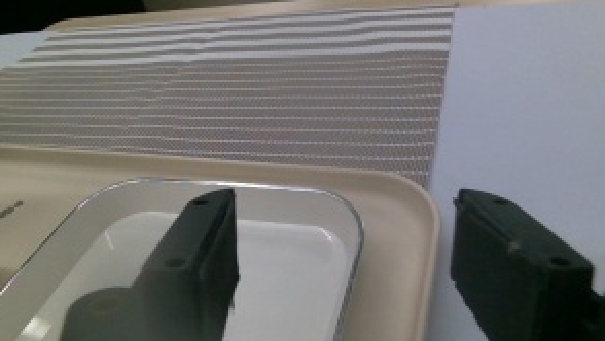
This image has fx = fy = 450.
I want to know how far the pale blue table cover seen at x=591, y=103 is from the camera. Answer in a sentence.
It's roughly 250 mm from the lens.
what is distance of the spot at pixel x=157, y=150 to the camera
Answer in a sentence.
Its depth is about 297 mm.
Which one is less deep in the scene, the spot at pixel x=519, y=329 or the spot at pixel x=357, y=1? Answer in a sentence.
The nearer one is the spot at pixel x=519, y=329.
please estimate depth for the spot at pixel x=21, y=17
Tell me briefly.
Looks like 925 mm.
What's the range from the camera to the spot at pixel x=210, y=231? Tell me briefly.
About 87 mm from the camera.
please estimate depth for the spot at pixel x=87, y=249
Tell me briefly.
Close to 231 mm.
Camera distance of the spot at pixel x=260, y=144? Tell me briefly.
Roughly 280 mm.
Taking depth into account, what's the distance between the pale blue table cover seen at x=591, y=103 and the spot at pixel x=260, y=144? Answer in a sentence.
I'd say 192 mm.
